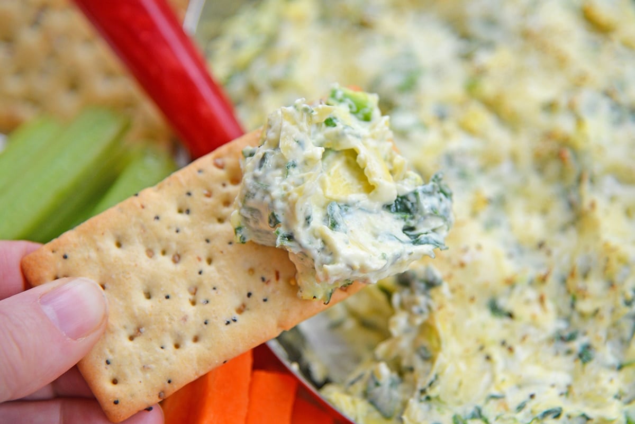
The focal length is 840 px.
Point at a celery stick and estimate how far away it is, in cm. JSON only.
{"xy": [81, 198], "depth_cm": 20.1}
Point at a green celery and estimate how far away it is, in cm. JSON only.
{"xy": [138, 174], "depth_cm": 19.8}
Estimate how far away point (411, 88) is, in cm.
19.9
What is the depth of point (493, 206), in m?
0.187
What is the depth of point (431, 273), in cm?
17.7
